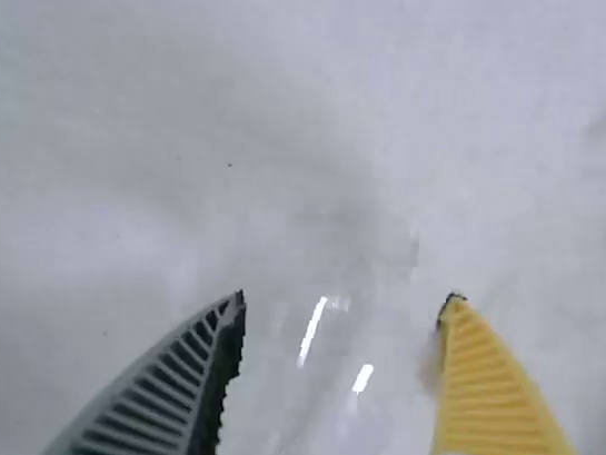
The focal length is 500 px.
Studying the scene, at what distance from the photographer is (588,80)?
0.144 m

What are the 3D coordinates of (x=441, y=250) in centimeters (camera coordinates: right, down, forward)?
(4.2, 0.7, 15.2)

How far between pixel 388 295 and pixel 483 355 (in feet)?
0.178

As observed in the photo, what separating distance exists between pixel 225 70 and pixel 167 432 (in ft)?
0.315

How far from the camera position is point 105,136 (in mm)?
142

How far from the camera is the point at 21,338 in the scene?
153 mm

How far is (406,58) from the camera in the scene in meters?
0.141

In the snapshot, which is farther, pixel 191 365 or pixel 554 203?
pixel 554 203

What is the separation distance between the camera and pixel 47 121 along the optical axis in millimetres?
141

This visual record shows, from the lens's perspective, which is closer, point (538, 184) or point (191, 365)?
point (191, 365)

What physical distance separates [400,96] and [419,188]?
27 millimetres

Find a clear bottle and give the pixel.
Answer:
[330,387]

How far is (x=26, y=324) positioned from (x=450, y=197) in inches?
5.28

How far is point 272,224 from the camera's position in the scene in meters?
0.148

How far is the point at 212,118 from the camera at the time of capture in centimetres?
14.2

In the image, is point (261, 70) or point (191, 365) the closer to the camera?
point (191, 365)

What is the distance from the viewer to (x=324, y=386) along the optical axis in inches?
6.26

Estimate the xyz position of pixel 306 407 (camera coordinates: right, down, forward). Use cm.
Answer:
(0.1, 5.8, 16.0)
